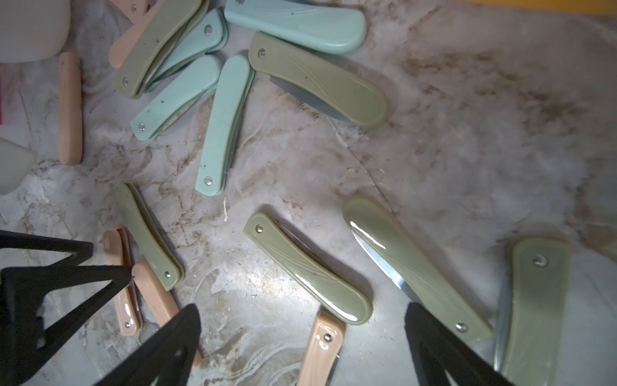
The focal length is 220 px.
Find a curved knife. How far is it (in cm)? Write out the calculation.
Location: (344, 300)
Edge pixels: (247, 221), (367, 320)
Size in the image = √((367 − 247)² + (320 − 221)²) = 156 px
Real size ≈ 9.8 cm
Distance from the camera = focal length × real size ÷ size in the image = 220 × 9.8 ÷ 156 = 13.8 cm
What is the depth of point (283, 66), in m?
0.137
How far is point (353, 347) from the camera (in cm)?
14.8
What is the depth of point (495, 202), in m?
0.117
